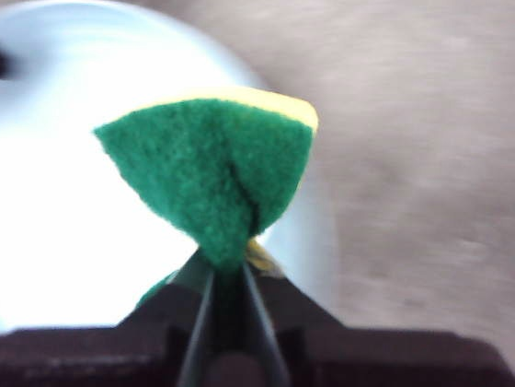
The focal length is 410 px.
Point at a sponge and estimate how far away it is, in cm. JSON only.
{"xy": [215, 158], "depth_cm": 9.7}
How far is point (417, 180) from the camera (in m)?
0.247
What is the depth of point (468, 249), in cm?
23.4
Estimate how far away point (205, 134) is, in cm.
9.5
